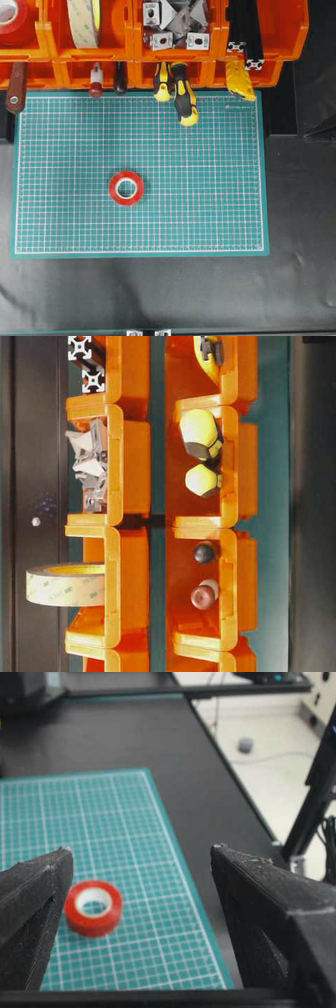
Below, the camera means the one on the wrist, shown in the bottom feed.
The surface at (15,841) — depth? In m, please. 0.535 m
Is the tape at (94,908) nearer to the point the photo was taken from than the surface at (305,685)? yep
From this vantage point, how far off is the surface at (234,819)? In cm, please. 60.9 cm
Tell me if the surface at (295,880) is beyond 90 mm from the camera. yep
